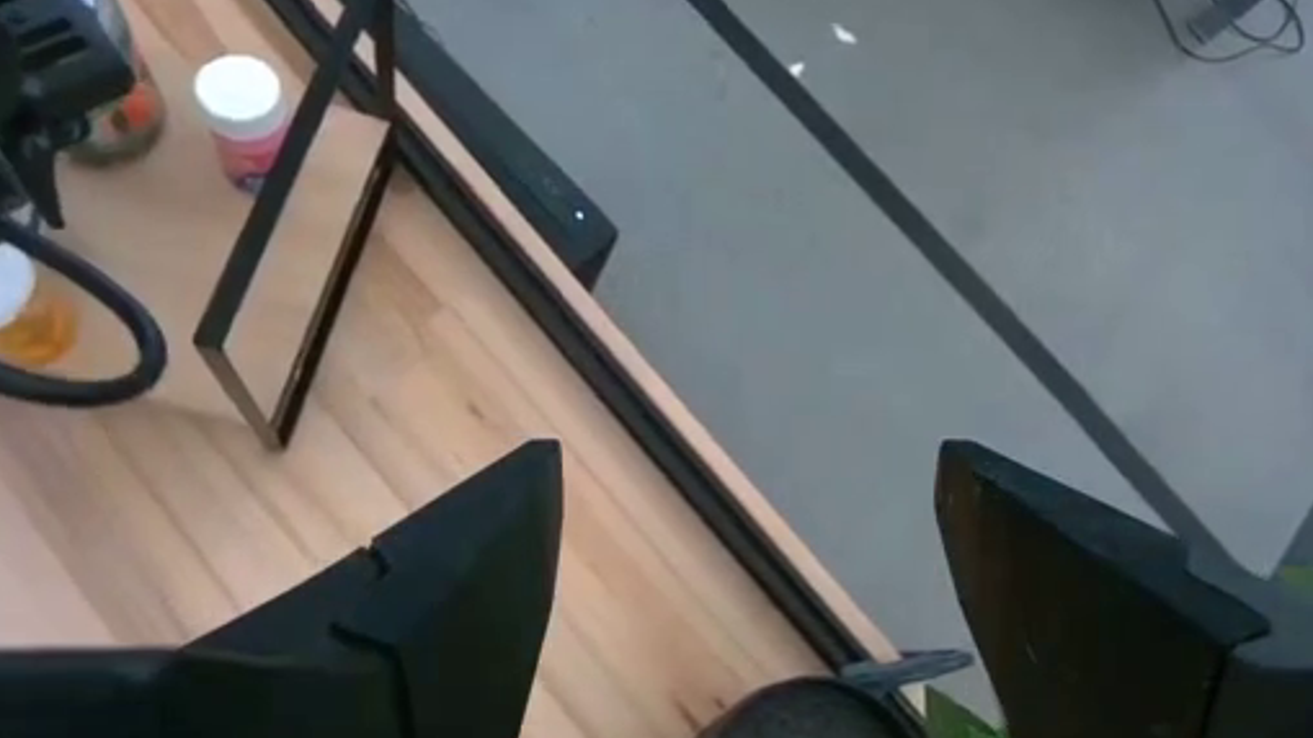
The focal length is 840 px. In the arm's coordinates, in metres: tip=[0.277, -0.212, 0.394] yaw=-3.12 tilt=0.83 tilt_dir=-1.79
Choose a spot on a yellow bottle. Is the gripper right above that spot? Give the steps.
Yellow bottle: pixel (6, 313)
Going straight down, the gripper lands at: (519, 660)
Gap right in the image ~ -0.239 m
Gap up in the image ~ 0.127 m
Image right, in the arm's axes = (cos(yaw), sin(yaw)) = (cos(-3.12), sin(-3.12)) = (-1.000, -0.022)
Image up, in the arm's axes = (-sin(yaw), cos(yaw)) = (0.022, -1.000)
Move = gap right * image right + gap up * image up = -0.239 * (-1.000, -0.022) + 0.127 * (0.022, -1.000) = (0.242, -0.122) m
Target = tip + move = (0.277, -0.212) + (0.242, -0.122) = (0.519, -0.334) m
Distance to move = sqrt(0.242**2 + (-0.122)**2) = 0.271 m
Lined up (within 0.02 m)? 0.271 >= 0.02, so no
